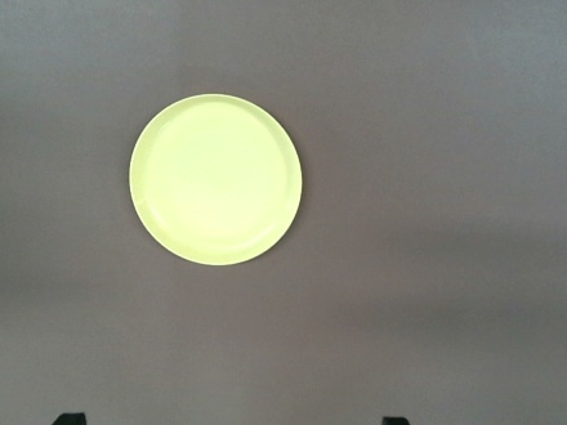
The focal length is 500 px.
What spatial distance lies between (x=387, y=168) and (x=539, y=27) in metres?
0.20

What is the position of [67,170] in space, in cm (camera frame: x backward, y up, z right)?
(-55.1, 4.6, -24.0)

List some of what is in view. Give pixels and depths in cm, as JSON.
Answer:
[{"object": "yellow plate", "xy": [214, 180], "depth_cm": 55.1}]

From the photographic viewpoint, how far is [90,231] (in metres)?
0.57

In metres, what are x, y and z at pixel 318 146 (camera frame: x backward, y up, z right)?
(-0.546, 0.071, 0.038)

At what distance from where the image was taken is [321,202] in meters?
0.56

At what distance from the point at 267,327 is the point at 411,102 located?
0.30 meters

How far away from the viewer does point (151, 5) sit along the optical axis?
51.4 cm

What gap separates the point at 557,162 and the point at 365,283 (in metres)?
0.25

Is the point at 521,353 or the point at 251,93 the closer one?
the point at 251,93

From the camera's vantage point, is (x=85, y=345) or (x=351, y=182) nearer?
(x=351, y=182)

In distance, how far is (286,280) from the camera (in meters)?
0.58

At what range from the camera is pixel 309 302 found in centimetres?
58.8

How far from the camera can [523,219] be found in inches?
22.27

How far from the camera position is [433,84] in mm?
533

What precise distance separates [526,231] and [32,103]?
0.56 meters

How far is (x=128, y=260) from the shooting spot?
1.887ft

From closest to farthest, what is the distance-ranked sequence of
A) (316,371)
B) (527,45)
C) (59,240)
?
(527,45) < (59,240) < (316,371)
